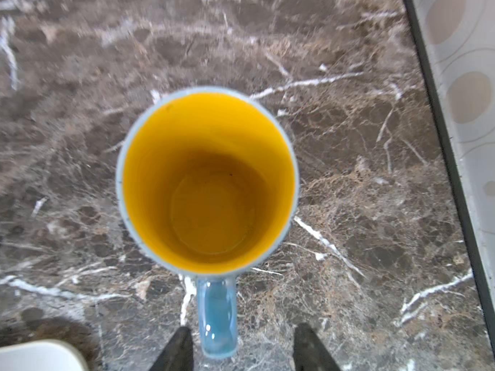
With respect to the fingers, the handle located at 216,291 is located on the left.
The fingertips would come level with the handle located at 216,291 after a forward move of 2 centimeters.
